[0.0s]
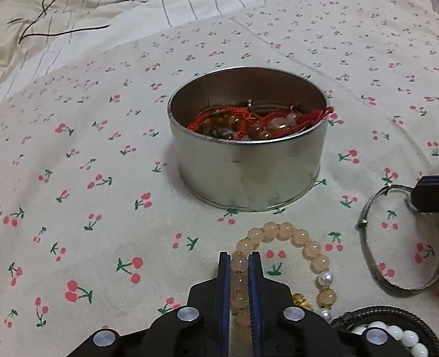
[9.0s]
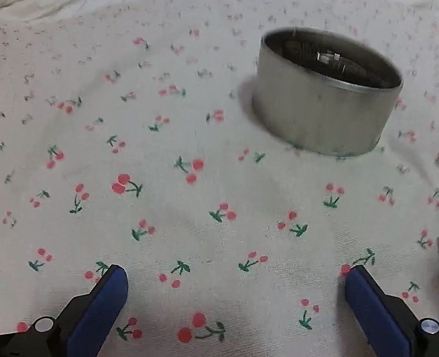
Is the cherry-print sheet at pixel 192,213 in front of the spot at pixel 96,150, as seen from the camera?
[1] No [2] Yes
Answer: [2]
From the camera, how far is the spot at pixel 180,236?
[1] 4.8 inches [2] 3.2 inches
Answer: [1]
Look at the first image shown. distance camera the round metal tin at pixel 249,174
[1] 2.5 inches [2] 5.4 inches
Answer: [2]
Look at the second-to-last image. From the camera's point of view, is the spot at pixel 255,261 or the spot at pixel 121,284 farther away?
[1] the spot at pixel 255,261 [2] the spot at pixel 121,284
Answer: [2]
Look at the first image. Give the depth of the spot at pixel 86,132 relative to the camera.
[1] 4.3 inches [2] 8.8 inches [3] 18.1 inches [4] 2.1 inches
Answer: [2]
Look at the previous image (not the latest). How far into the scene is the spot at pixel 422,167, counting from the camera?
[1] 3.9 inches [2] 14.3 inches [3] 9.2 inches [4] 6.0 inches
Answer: [4]
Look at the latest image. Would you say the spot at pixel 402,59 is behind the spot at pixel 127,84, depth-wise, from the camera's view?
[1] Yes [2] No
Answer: [1]
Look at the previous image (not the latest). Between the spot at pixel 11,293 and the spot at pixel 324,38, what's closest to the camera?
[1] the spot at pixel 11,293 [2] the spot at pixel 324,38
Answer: [1]
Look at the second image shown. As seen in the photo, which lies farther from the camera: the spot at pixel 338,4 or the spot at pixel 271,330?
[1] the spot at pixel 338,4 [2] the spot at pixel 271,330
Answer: [1]
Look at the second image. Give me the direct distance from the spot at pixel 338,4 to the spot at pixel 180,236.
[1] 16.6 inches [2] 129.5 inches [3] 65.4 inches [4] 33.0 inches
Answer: [1]
